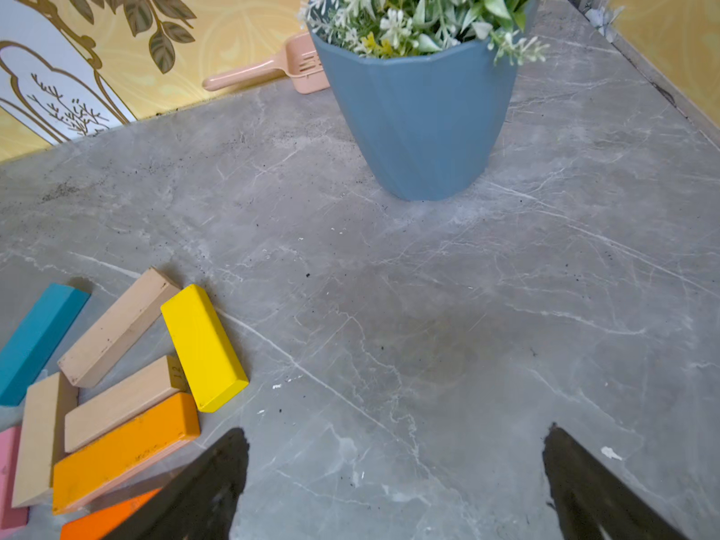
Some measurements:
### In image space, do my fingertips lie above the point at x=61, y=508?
Yes.

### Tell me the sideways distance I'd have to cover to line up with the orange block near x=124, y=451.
Probably 0.176 m to the left.

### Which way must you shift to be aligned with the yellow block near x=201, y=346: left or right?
The answer is left.

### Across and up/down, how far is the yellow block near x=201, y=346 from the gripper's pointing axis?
You'd move 0.138 m to the left and 0.056 m down.

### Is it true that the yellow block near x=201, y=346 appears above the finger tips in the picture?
Yes.

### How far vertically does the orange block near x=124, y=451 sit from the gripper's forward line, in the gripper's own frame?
Offset is 0.100 m down.

